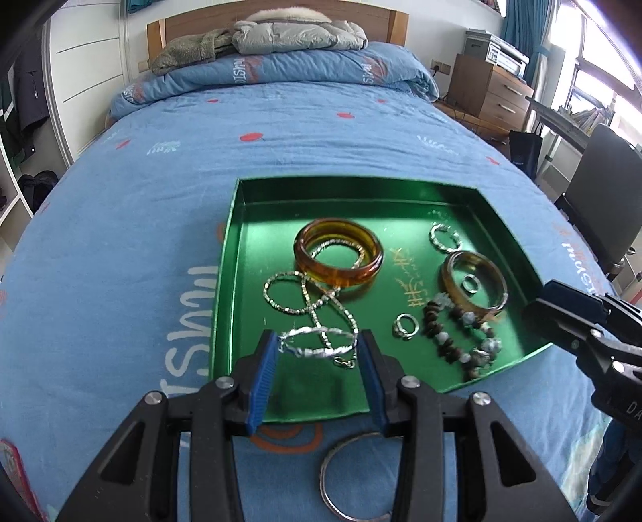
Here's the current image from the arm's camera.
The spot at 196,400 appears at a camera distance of 0.066 m.
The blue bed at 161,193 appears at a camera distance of 0.270 m.
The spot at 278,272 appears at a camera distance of 0.202 m.
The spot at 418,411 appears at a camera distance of 0.064 m.
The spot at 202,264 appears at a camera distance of 0.203 m.
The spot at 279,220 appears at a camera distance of 0.241 m.
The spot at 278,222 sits 0.239 m from the camera.
